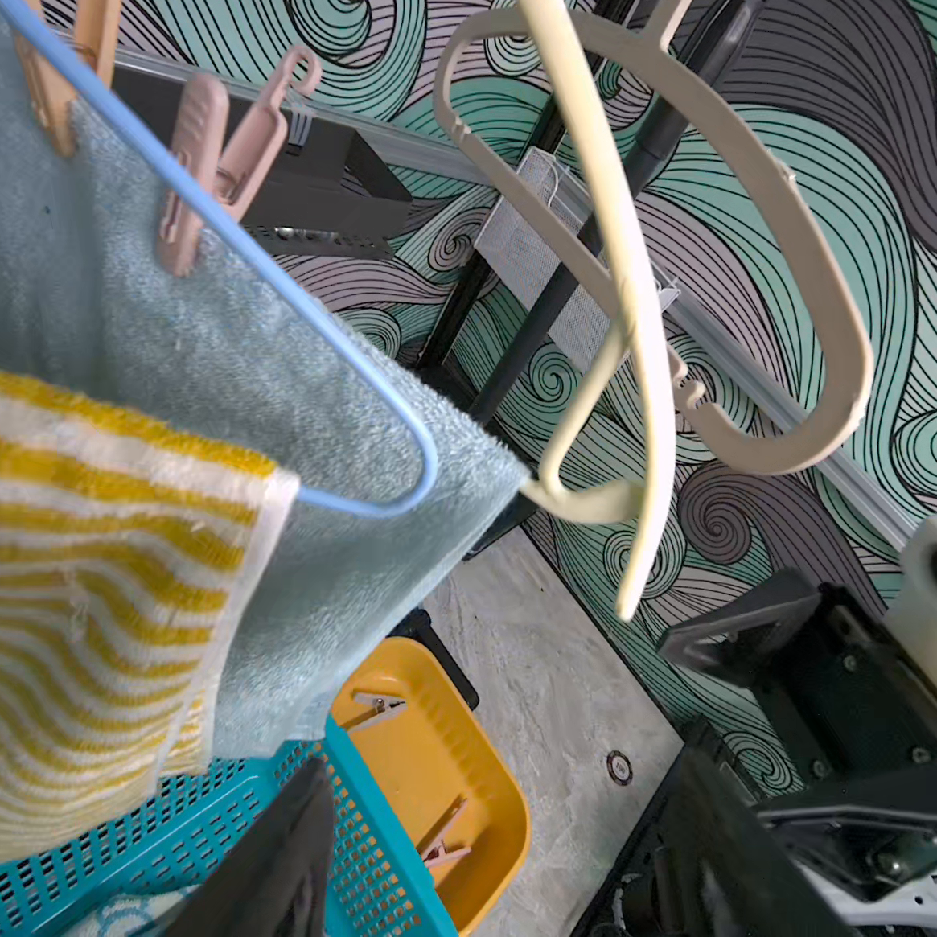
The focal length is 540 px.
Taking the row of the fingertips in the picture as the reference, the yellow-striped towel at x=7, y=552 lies above it.
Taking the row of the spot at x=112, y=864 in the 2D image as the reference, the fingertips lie above it.
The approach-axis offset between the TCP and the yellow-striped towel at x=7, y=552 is 0.04 m.
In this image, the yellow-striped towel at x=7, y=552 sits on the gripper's left.
